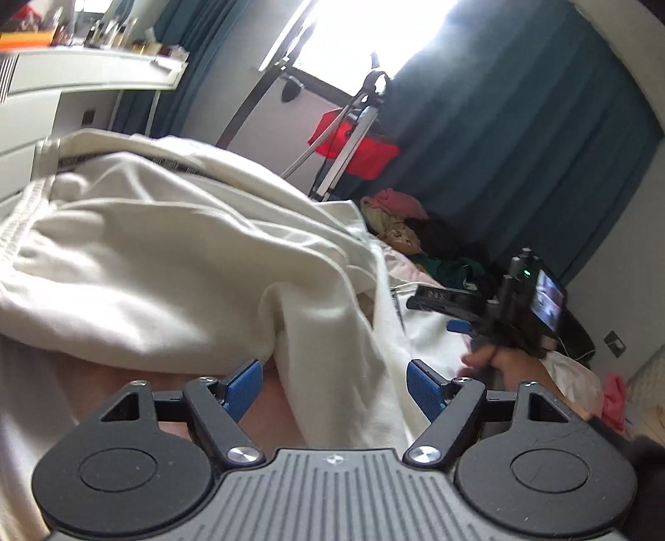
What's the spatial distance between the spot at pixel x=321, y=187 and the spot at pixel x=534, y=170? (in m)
1.30 metres
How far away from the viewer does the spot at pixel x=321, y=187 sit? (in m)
1.11 metres
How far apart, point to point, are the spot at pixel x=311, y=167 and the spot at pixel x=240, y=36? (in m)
0.96 metres
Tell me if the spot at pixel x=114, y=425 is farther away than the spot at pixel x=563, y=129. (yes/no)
No
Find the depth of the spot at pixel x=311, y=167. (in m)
1.38 metres
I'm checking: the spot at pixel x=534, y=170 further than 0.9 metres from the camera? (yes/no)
Yes
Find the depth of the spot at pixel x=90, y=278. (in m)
0.18 metres
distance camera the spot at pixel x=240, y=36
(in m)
1.25 metres
